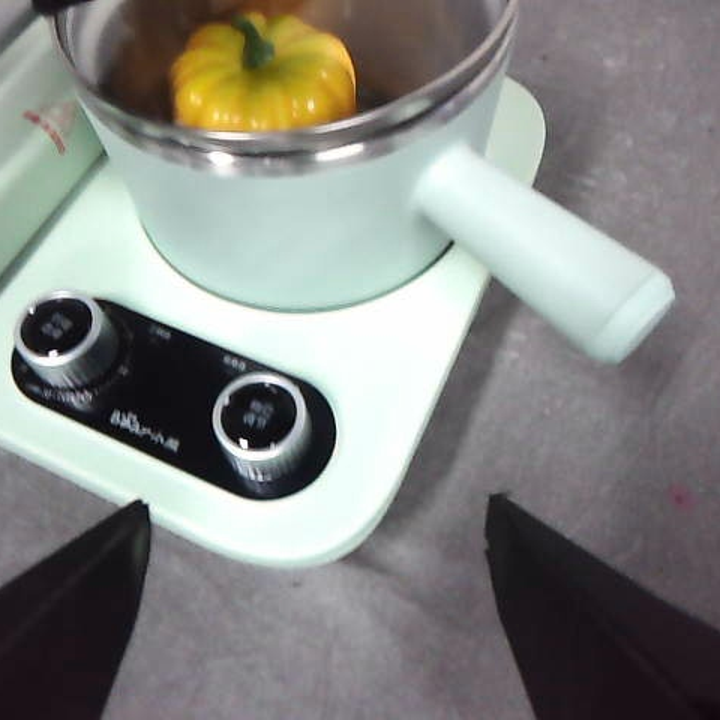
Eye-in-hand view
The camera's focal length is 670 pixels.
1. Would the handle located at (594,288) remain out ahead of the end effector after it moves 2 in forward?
Yes.
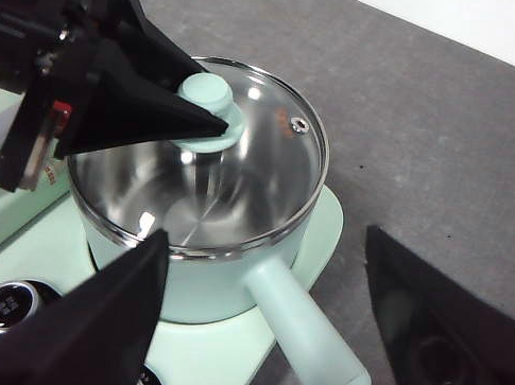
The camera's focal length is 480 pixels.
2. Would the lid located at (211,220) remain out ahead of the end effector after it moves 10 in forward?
No.
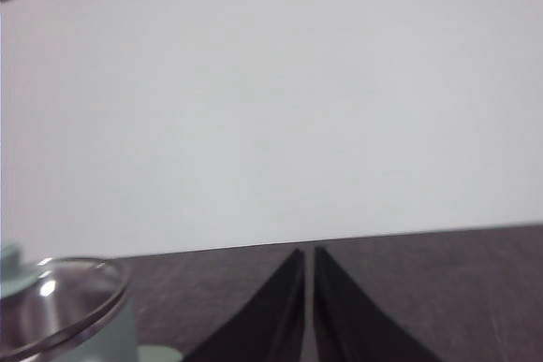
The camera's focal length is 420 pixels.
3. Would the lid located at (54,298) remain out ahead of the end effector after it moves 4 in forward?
Yes.
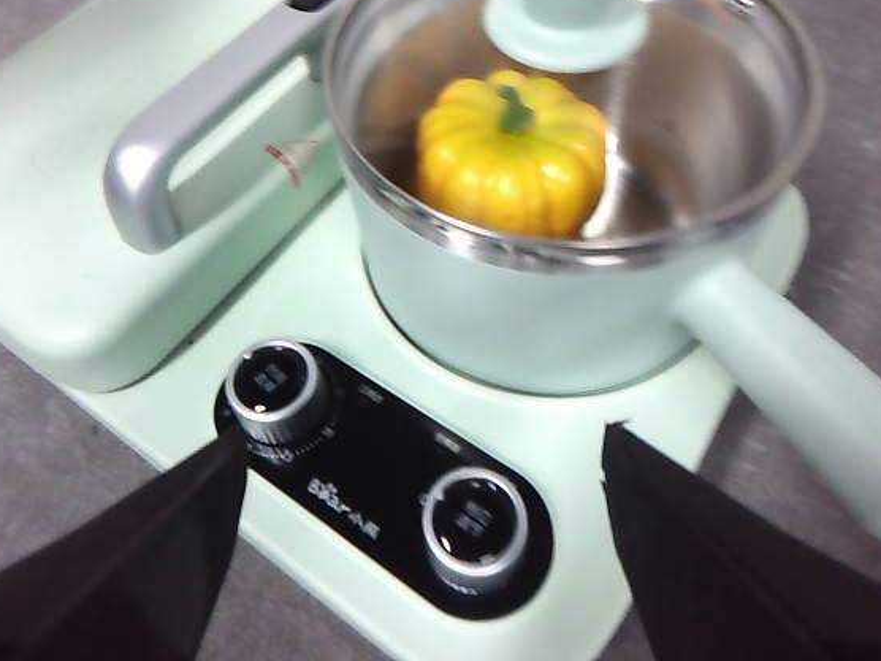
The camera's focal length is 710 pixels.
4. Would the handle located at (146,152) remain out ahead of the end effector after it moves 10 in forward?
No.
